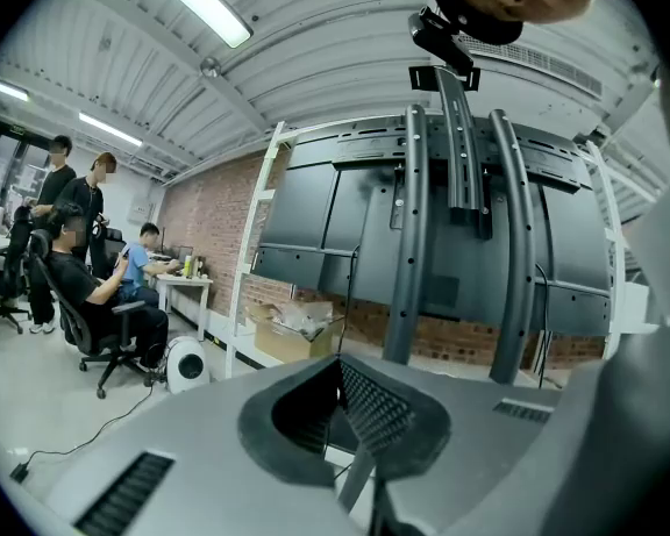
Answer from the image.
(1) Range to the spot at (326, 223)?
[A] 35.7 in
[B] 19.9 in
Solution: [B]
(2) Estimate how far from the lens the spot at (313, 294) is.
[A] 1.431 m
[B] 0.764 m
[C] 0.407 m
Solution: [A]
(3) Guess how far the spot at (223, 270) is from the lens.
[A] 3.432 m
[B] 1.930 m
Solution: [B]
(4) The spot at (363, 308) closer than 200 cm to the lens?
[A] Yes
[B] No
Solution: [A]
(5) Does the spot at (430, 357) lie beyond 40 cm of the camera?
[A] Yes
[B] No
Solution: [A]
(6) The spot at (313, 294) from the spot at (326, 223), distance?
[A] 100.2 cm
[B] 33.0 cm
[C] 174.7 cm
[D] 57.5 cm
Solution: [A]
